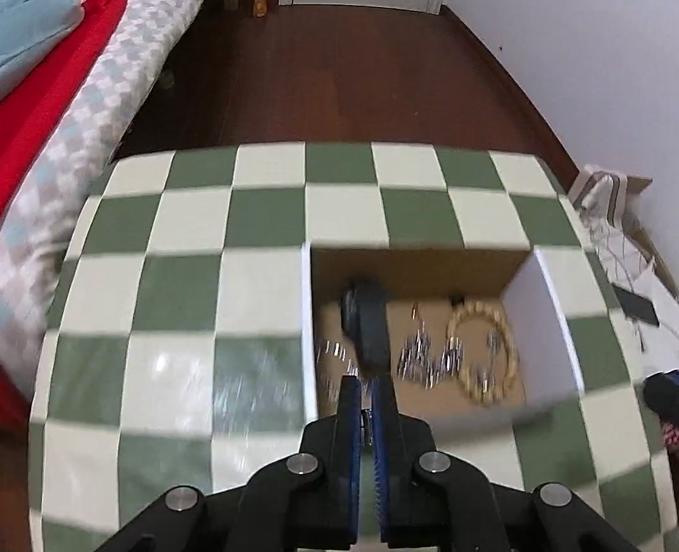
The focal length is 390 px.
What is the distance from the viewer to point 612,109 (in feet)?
2.816

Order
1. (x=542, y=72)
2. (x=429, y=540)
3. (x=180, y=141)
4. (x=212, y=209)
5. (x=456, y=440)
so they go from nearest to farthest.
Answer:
1. (x=429, y=540)
2. (x=456, y=440)
3. (x=212, y=209)
4. (x=180, y=141)
5. (x=542, y=72)

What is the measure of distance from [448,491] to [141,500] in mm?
255

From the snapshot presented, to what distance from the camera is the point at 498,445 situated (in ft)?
0.860

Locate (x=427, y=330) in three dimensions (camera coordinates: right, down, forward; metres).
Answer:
(0.072, 0.045, 0.312)

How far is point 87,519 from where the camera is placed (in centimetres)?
20.3

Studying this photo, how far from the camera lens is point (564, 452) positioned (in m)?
0.258

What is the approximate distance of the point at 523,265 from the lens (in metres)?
0.294

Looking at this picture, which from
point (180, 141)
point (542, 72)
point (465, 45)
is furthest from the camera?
point (465, 45)

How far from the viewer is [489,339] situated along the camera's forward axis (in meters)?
0.309

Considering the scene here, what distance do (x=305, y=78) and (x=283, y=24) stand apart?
61.6 cm

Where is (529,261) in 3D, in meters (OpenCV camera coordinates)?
(0.151, -0.012, 0.284)

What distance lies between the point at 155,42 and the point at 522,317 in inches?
31.56

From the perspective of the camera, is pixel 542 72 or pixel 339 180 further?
pixel 542 72

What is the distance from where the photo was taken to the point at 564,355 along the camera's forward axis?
0.236 meters

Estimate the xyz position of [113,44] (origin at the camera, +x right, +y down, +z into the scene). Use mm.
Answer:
(-434, -436, 545)

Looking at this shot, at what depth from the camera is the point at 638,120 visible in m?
0.764

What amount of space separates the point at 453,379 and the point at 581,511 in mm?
241

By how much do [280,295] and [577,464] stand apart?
0.960 ft

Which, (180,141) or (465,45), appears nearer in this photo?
(180,141)

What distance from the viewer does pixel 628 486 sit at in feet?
0.781

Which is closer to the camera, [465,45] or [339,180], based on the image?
[339,180]

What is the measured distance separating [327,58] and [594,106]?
1046 millimetres
